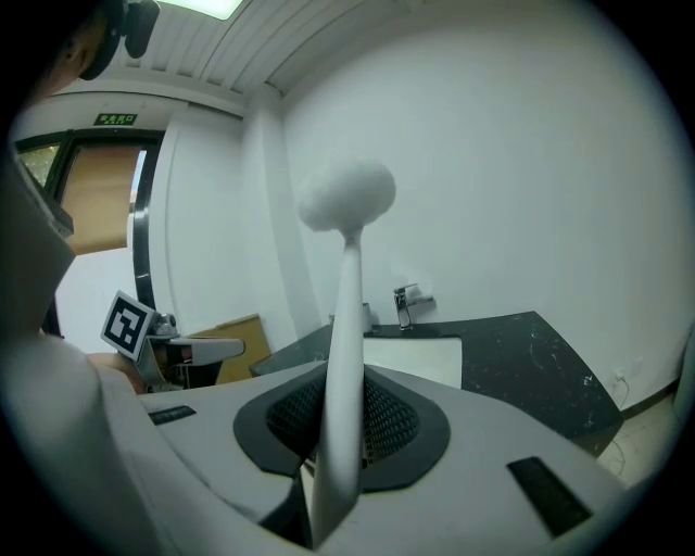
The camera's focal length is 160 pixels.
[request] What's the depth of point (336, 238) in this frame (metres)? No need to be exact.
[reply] Depth: 0.89 m.
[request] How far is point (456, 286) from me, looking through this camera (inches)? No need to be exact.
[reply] The depth is 24 in.
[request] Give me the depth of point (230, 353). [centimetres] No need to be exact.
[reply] I'd estimate 20 cm.
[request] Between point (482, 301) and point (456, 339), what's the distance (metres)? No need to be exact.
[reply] Somewhere around 0.20 m.
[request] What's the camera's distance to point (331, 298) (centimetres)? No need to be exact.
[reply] About 99 cm.
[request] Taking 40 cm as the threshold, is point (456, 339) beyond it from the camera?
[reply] Yes
